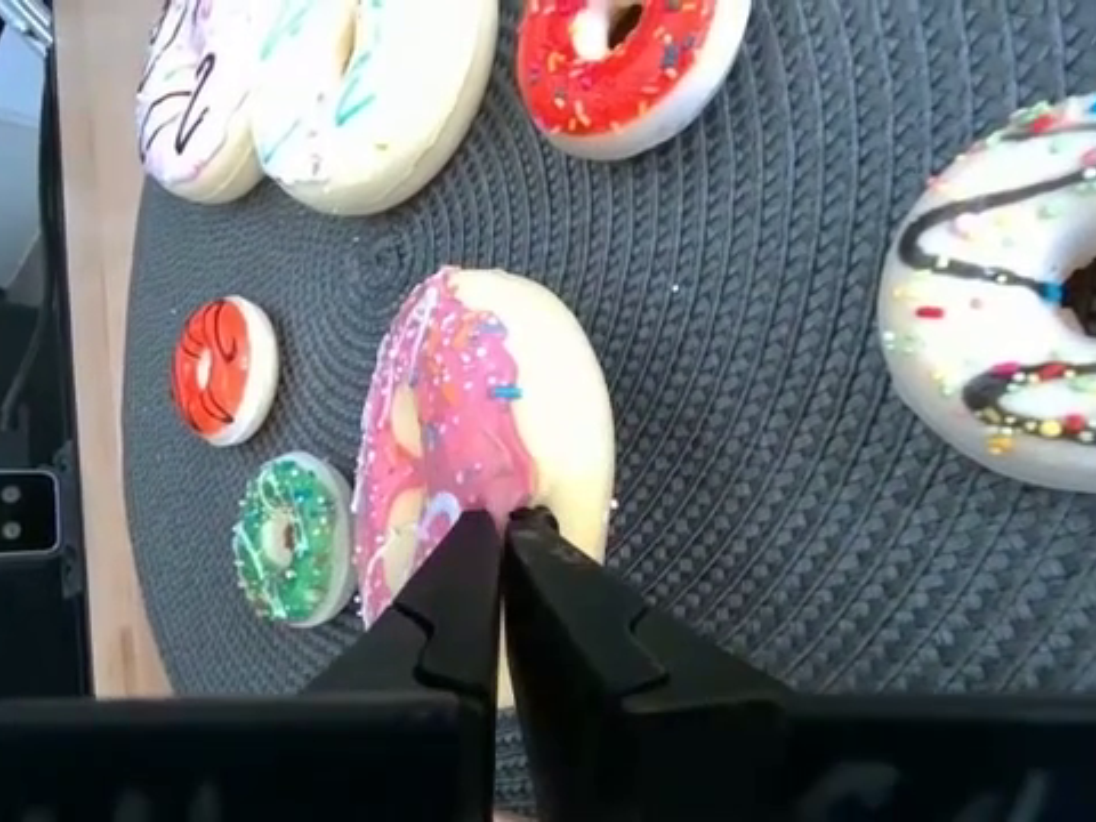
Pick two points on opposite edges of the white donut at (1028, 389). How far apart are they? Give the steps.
Actual size: about 4.7 cm
Opposite edges: (1016, 115), (1016, 478)
Apparent size = 478 - 115 = 363 px
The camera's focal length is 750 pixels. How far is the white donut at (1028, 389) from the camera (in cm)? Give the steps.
Depth = focal length * actual size / apparent size = 750 * 4.7 / 363 = 9.7 cm
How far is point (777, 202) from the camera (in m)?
0.13
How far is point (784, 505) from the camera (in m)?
0.13
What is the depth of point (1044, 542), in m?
0.10
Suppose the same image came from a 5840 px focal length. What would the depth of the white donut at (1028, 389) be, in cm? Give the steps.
Depth = focal length * actual size / apparent size = 5840 * 4.7 / 363 = 75.6 cm
